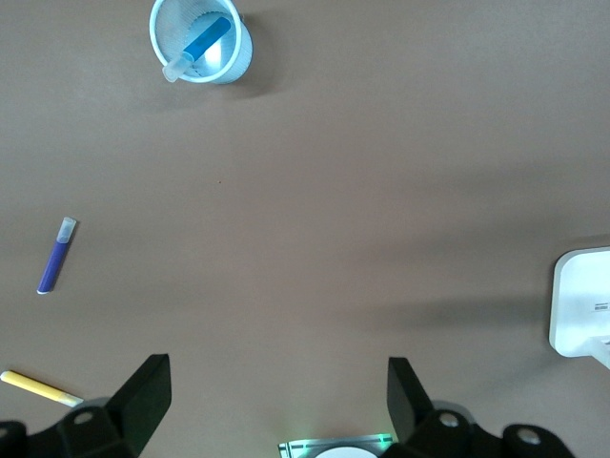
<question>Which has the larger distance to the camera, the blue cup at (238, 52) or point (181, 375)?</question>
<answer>point (181, 375)</answer>
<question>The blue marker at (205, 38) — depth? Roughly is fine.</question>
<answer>39 centimeters</answer>
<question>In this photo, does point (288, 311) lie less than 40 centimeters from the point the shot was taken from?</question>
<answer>no</answer>
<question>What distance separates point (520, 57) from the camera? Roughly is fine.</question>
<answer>44 centimeters</answer>
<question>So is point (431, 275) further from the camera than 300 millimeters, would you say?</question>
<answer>yes</answer>
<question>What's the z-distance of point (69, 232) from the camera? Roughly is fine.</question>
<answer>52 centimeters</answer>
